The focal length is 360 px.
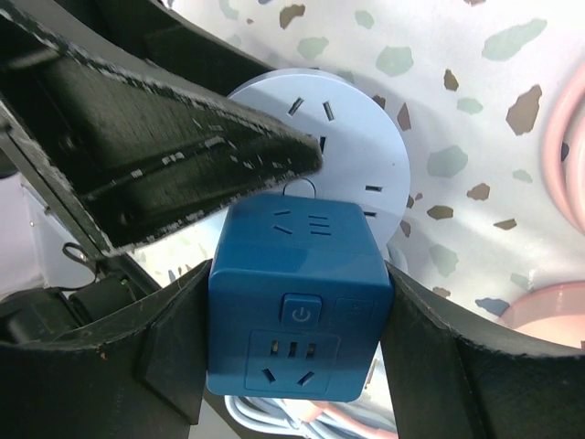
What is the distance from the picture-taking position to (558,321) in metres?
0.154

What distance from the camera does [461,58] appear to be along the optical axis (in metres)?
0.165

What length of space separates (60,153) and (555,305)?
0.663ft

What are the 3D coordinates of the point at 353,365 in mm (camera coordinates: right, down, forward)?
(19, 49, 125)

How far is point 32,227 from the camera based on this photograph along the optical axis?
24.15 inches

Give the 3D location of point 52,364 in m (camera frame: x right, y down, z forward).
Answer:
(-0.034, 0.019, 0.049)

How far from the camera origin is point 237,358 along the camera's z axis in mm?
122

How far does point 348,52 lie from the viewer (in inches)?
7.65

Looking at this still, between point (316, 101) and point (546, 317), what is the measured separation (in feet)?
0.451

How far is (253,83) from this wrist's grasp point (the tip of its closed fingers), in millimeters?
80

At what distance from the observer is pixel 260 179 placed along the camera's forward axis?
129 millimetres

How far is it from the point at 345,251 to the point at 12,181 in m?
0.639

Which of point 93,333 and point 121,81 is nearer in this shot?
point 93,333

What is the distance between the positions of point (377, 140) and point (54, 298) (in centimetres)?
37.8

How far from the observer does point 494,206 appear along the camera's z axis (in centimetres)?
17.9

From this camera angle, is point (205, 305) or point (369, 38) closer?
point (205, 305)

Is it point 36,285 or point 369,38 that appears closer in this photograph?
point 369,38

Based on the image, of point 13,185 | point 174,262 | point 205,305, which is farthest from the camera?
point 13,185

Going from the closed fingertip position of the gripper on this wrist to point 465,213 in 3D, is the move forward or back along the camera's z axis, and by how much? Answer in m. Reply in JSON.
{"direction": "forward", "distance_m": 0.040}

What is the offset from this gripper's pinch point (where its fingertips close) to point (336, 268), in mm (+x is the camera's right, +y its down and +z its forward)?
(13, -4, -34)

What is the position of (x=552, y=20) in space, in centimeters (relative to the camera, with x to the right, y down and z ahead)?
(10.1, -8.2, 14.2)

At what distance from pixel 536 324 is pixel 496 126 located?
9.2 cm

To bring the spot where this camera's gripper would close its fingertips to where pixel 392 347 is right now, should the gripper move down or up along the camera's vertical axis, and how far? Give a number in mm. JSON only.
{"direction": "down", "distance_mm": 22}

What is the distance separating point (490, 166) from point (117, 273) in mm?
426

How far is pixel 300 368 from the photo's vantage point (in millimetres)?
125

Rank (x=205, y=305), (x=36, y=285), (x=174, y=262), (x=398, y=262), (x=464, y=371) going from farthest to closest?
(x=36, y=285), (x=174, y=262), (x=398, y=262), (x=205, y=305), (x=464, y=371)

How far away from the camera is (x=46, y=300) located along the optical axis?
0.363m
